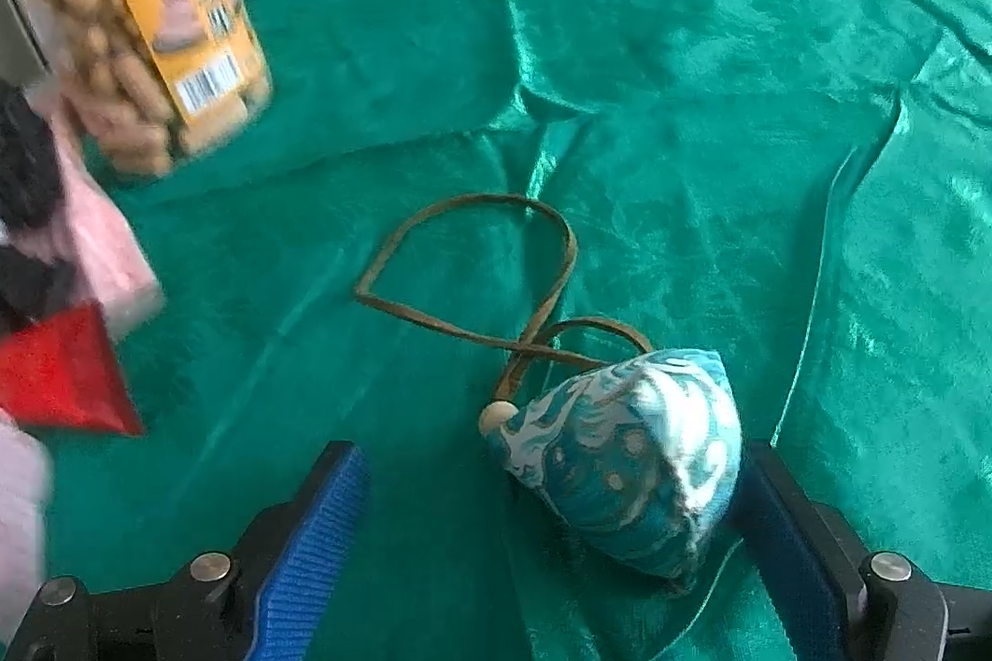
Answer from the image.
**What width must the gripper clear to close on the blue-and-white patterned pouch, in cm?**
3.7 cm

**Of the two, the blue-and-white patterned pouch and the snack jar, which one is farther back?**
the snack jar

